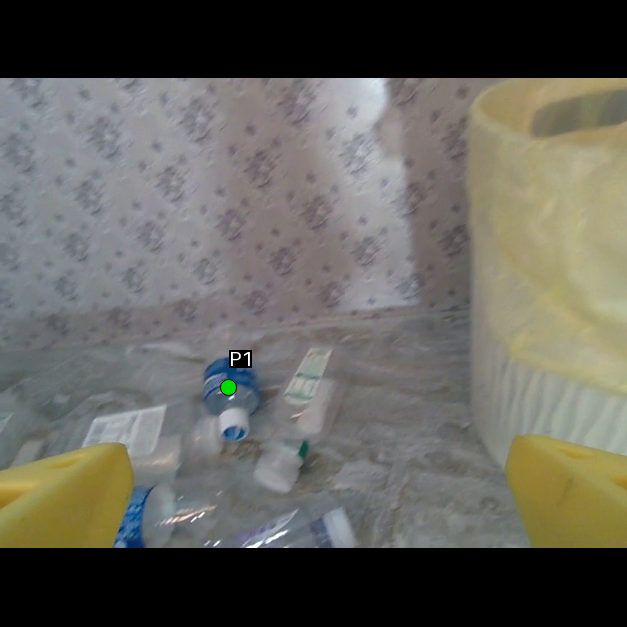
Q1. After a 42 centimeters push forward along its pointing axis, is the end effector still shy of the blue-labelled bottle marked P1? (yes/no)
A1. no

